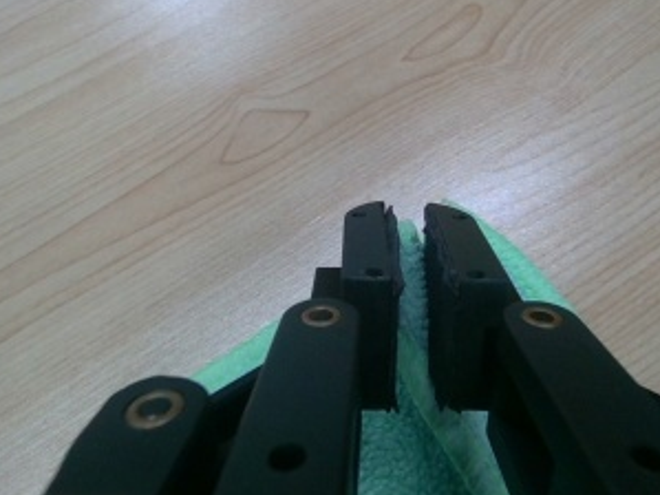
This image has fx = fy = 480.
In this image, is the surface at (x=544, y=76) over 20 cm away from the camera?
No.
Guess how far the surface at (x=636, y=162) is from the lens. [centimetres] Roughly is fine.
Maybe 14 cm.
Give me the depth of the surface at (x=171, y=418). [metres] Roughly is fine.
Roughly 0.06 m.
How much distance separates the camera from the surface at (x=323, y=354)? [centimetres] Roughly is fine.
7 cm.
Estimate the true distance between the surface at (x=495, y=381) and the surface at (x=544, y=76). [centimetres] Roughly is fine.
Roughly 12 cm in a straight line.
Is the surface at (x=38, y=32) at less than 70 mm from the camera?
No.
